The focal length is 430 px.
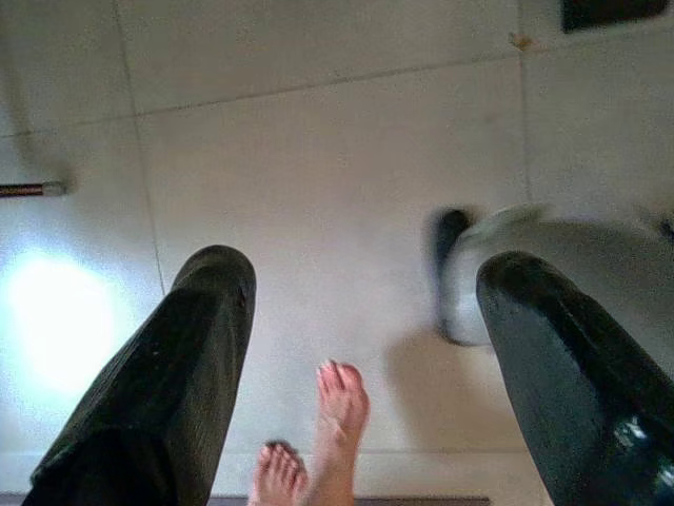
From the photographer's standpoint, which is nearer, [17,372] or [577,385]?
[577,385]

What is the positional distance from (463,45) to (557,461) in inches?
22.89

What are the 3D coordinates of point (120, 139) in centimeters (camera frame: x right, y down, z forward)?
(-33.7, -16.9, 64.8)

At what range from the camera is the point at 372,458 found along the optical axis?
26.80 inches

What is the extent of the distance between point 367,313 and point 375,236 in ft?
0.384

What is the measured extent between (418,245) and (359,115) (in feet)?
0.649

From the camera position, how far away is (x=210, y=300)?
0.237 feet

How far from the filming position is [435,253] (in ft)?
1.984

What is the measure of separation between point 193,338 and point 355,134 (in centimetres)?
55.8

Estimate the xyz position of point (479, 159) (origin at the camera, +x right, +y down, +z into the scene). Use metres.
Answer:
(0.186, -0.123, 0.578)

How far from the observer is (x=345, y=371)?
23.38 inches

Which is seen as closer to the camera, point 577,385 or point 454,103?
point 577,385

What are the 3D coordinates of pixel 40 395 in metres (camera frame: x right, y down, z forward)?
(-0.545, 0.262, 0.767)

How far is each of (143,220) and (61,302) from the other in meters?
0.218

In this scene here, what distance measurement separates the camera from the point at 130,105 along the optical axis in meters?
0.635

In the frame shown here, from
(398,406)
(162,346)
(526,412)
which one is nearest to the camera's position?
(162,346)

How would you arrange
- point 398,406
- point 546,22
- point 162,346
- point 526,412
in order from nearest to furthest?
point 162,346, point 526,412, point 546,22, point 398,406

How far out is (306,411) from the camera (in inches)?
27.06

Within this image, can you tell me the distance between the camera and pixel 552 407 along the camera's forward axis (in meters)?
0.072

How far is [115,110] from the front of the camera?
0.639 meters

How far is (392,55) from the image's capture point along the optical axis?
56.6cm

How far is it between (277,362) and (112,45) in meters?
0.533
